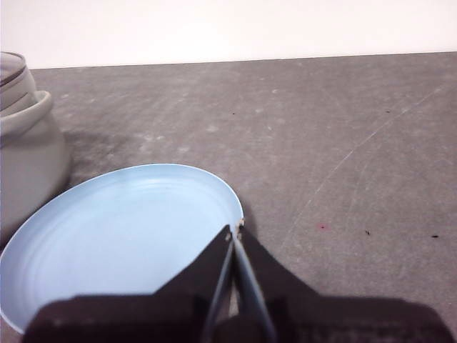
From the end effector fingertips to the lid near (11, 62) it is 34cm.
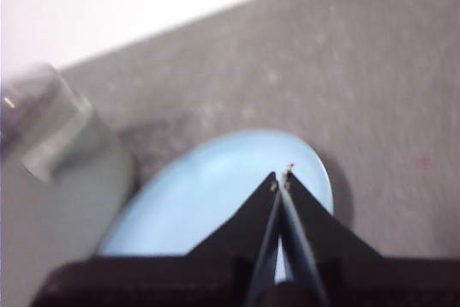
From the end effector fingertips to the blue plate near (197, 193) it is 25cm.
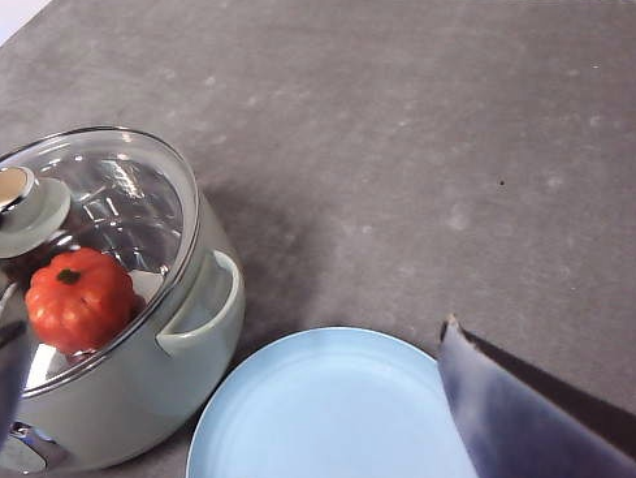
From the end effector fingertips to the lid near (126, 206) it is 39cm.
